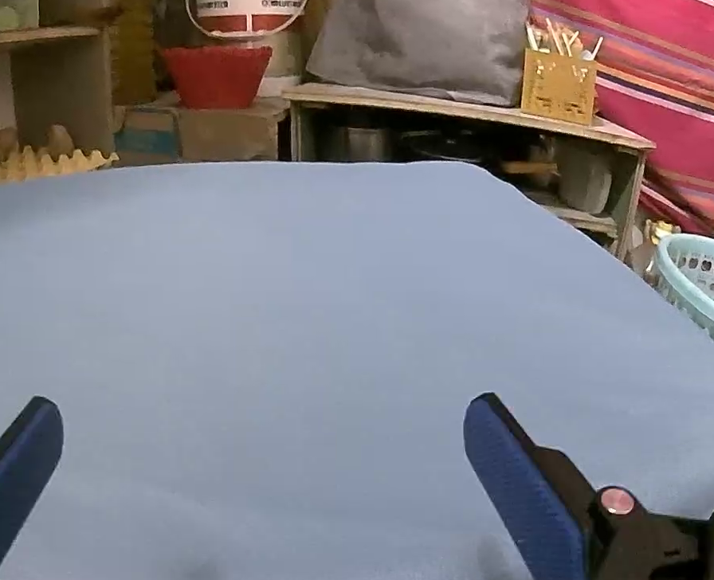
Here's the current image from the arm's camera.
What distance separates the spot at pixel [540, 435] from the camera? Answer in millimetres. Just the number.
=> 239
What distance separates the spot at pixel [471, 320] from the camera? Answer in millimetres. Just the number.
=> 334
What distance separates the spot at pixel [265, 54] from the camera? Answer in millimetres. Just the number.
=> 898
What distance separates the spot at pixel [495, 190] from the camera? Answer in millimetres. Just the number.
=> 602
